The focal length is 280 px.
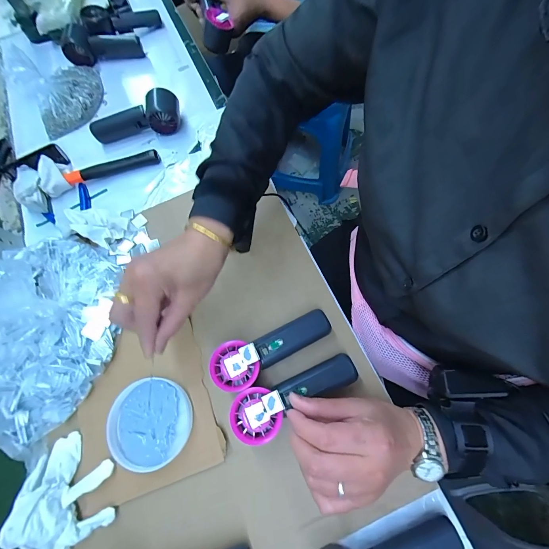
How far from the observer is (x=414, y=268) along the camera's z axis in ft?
0.794

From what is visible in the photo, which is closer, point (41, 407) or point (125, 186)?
point (41, 407)

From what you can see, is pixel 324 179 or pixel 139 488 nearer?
pixel 139 488

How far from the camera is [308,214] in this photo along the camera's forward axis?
50.59 inches

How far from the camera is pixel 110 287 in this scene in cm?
39.5

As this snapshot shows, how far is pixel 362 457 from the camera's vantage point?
0.233m

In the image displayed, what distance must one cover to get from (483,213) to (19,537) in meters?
0.519

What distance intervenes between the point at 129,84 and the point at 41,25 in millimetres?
211

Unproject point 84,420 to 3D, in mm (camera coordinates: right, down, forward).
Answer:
(-244, 187, 361)

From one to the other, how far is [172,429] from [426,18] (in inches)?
17.90

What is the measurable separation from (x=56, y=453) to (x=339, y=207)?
3.926 ft

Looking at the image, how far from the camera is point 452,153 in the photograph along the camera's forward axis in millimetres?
193

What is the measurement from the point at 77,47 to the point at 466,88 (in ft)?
2.392

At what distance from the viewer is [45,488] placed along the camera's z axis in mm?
316

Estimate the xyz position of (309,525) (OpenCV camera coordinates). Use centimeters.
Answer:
(3.9, 27.9, 31.3)

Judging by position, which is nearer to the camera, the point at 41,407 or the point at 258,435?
the point at 258,435

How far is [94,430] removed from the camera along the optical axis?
36.0cm

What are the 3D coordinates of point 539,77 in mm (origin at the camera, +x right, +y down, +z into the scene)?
(135, -100, 143)

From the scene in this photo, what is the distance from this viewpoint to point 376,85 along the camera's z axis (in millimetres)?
219

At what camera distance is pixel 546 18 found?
0.111m

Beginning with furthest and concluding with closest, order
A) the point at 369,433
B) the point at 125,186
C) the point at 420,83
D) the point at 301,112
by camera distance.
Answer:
the point at 125,186, the point at 301,112, the point at 369,433, the point at 420,83

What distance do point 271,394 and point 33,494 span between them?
0.939 ft

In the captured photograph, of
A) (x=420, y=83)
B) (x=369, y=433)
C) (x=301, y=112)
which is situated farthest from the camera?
(x=301, y=112)
